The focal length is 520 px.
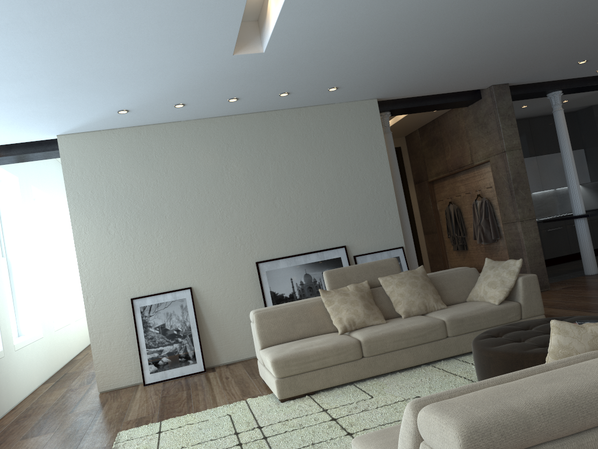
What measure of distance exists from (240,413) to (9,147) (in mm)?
4349

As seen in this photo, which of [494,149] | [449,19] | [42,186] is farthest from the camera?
[42,186]

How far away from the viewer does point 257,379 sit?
5.18m

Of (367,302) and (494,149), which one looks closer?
(367,302)

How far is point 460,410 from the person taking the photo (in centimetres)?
141

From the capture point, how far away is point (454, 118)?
8.45 meters

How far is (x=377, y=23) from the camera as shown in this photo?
448 centimetres

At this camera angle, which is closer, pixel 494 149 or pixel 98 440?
pixel 98 440

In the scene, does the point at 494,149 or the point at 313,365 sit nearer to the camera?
the point at 313,365

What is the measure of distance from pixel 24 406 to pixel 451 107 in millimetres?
6948

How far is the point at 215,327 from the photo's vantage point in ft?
20.4

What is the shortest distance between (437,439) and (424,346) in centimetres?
316

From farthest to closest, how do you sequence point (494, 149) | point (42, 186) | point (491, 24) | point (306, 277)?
point (42, 186)
point (494, 149)
point (306, 277)
point (491, 24)

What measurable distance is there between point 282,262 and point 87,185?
8.12 ft

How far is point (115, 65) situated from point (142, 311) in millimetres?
2870

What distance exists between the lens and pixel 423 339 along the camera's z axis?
443cm

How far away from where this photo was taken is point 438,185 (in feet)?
31.1

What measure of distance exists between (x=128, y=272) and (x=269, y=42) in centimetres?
316

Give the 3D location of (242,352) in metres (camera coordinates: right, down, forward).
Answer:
(-0.69, 1.54, 6.26)

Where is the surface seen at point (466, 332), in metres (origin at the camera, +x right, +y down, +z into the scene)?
(1.47, 0.95, 4.54)

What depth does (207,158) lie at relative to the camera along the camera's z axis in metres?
6.37

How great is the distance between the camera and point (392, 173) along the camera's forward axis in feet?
24.2

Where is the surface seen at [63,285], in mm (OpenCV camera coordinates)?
(-4379, 1123, 9624)
